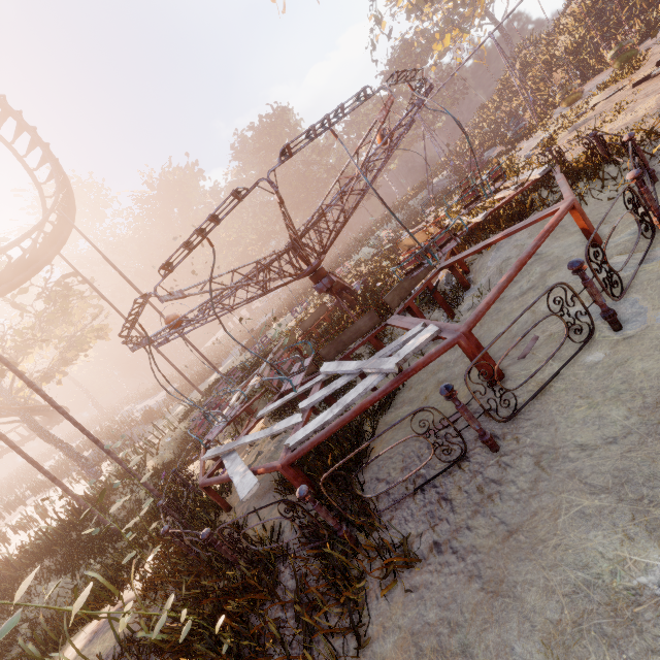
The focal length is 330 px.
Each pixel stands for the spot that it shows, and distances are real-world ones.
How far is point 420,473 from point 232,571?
3.26m

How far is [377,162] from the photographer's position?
212 feet

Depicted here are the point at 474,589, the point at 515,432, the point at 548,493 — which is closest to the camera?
the point at 474,589

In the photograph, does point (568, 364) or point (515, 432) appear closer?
point (515, 432)

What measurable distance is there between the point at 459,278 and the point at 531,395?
4.56 metres

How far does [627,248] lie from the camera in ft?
15.6

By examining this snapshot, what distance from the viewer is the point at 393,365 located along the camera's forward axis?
4.43 metres

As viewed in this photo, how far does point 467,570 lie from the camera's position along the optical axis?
2.80m

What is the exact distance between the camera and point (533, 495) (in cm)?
293

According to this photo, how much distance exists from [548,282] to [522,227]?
1.06 m

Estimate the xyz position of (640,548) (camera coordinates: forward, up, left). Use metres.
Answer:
(2.19, -1.44, -2.06)

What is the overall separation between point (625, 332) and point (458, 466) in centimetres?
237

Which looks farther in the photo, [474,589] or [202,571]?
[202,571]

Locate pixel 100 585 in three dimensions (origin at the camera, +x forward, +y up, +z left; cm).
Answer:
(827, -640, 575)

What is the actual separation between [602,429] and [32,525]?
2812 centimetres

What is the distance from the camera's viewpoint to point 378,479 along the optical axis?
14.9 feet

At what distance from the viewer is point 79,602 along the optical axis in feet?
12.3

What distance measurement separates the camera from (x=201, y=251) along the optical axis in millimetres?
65562

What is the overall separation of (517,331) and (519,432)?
219cm

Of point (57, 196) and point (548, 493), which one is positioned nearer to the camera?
point (548, 493)

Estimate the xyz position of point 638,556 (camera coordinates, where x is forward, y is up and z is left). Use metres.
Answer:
(2.16, -1.48, -2.03)

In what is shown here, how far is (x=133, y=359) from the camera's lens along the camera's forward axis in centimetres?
6006

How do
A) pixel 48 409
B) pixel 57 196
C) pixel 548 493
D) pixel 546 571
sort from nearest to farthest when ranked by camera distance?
pixel 546 571, pixel 548 493, pixel 57 196, pixel 48 409
